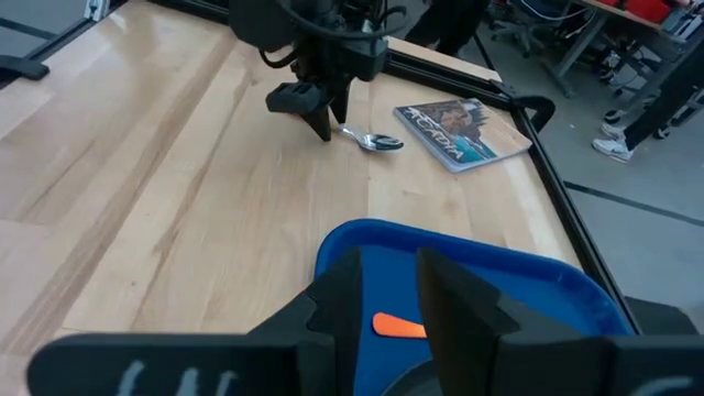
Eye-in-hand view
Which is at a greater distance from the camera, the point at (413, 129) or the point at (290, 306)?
point at (413, 129)

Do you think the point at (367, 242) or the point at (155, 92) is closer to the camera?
point at (367, 242)

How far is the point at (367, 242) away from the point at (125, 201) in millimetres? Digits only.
241

